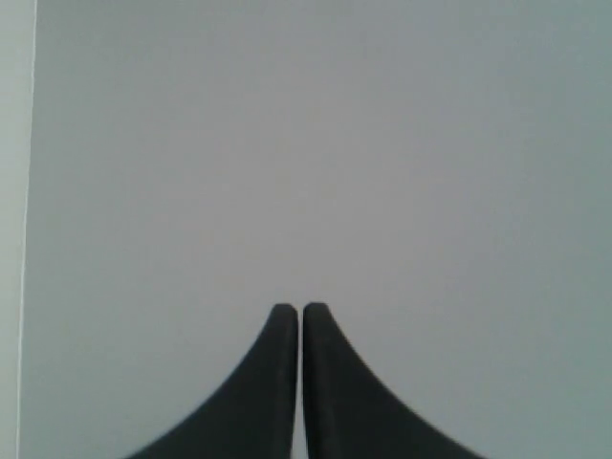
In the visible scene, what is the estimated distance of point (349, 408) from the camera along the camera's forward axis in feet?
0.23

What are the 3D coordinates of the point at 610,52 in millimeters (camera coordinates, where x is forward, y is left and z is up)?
(372, -240, 124)

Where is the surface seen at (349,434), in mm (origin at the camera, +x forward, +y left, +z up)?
(64, -6, -30)

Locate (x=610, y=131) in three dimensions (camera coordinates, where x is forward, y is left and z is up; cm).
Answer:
(36.8, -23.7, 6.1)

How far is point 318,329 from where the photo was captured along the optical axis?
9.9cm

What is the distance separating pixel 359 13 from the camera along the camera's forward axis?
376 millimetres

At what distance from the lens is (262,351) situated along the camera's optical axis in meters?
0.09

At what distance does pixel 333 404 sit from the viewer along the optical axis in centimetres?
7.3

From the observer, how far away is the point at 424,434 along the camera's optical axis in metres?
0.07

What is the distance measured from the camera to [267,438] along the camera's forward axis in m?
0.06

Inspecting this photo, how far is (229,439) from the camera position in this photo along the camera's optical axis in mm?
62

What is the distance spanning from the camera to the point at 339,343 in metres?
0.09
